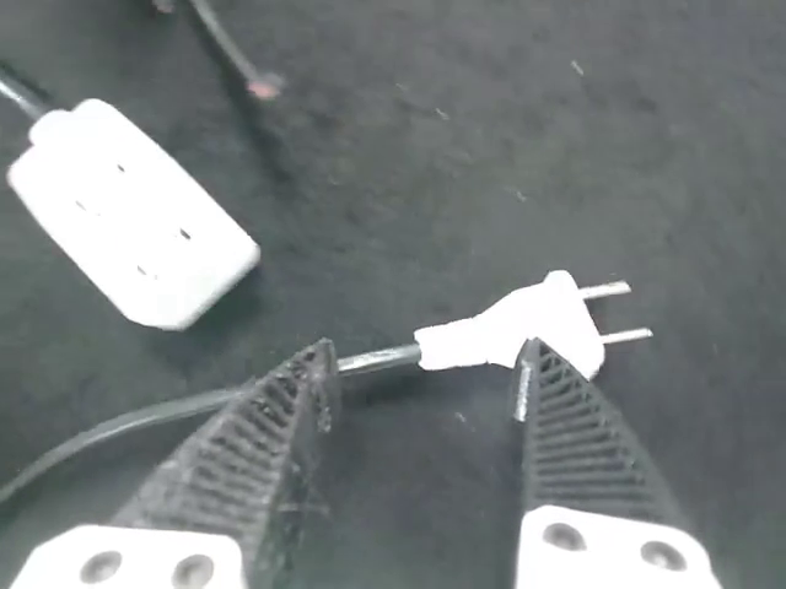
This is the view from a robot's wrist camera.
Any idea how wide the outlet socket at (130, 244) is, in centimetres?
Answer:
In reality, the outlet socket at (130, 244) is 3.1 centimeters wide.
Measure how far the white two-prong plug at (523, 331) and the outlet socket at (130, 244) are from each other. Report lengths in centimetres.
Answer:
Going straight from the white two-prong plug at (523, 331) to the outlet socket at (130, 244) covers 9.2 centimeters.
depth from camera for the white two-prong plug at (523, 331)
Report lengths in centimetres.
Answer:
From the viewpoint of this photo, the white two-prong plug at (523, 331) is 13.3 centimeters away.
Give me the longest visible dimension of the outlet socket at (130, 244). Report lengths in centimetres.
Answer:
The object referred to as the outlet socket at (130, 244) is roughly 6.0 centimeters long.
